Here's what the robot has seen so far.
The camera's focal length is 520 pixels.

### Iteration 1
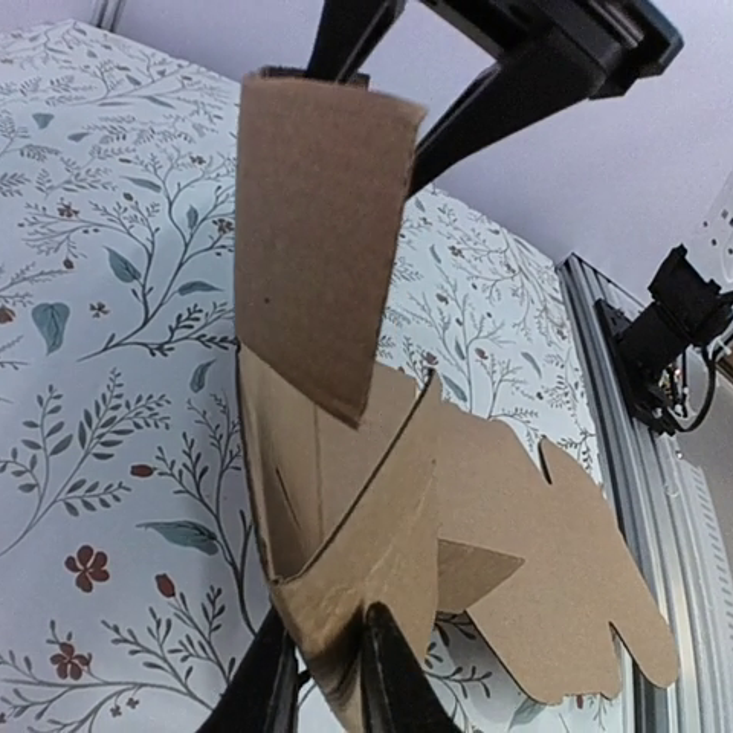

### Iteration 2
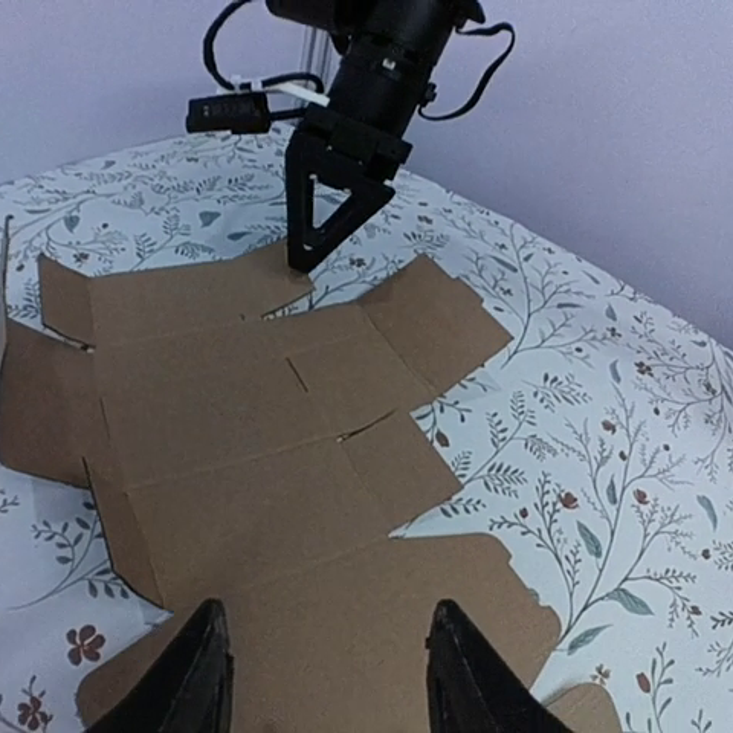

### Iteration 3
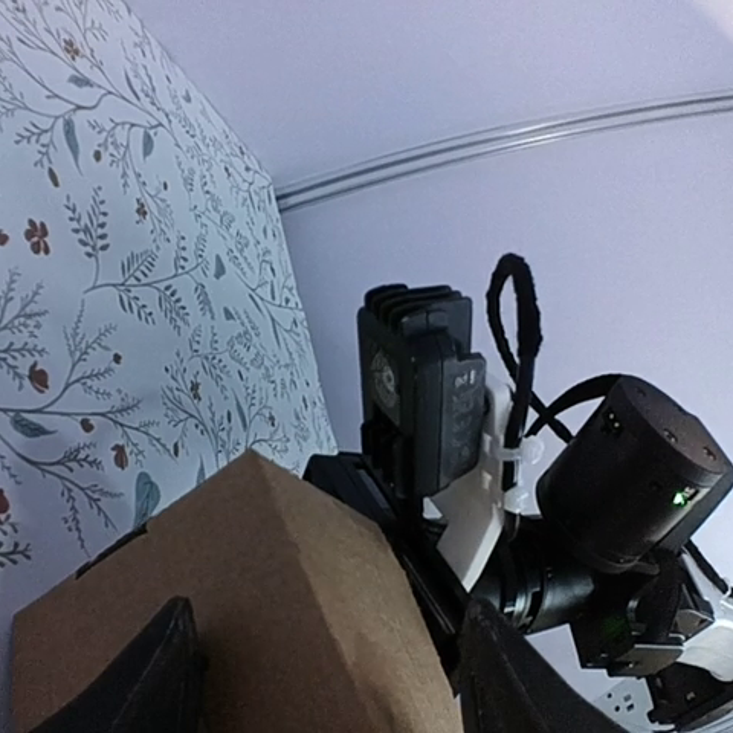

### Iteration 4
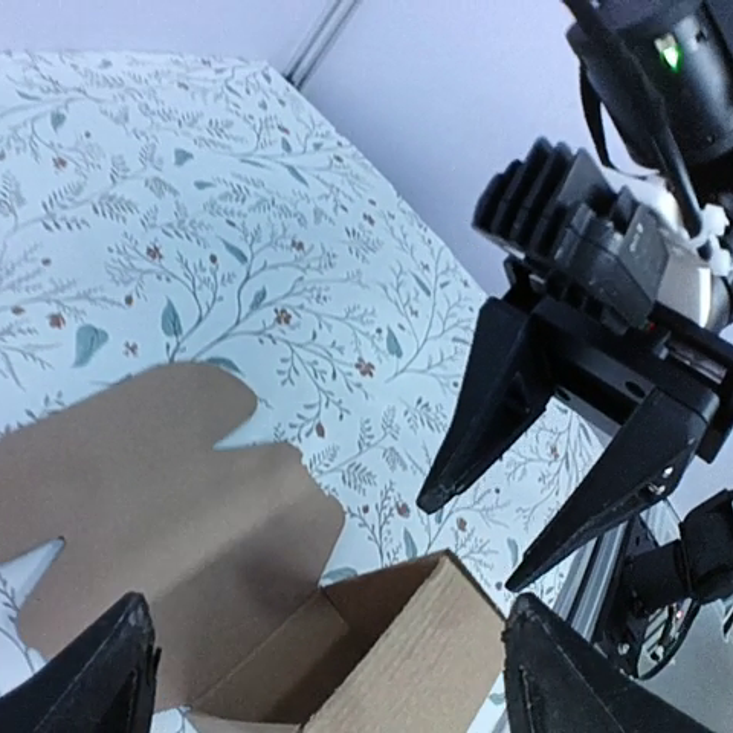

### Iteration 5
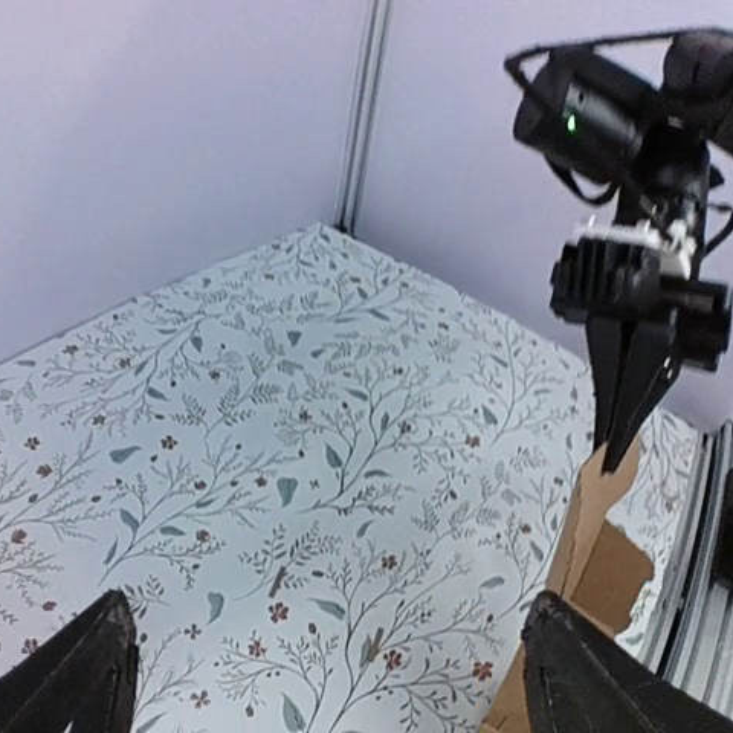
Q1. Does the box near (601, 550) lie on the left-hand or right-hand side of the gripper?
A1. Right.

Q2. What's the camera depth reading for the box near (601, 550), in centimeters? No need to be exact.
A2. 27 centimetres.

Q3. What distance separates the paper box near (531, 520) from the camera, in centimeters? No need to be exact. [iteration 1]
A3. 27 centimetres.

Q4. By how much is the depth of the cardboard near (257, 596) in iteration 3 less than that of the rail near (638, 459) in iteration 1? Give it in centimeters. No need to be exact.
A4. 29 centimetres.

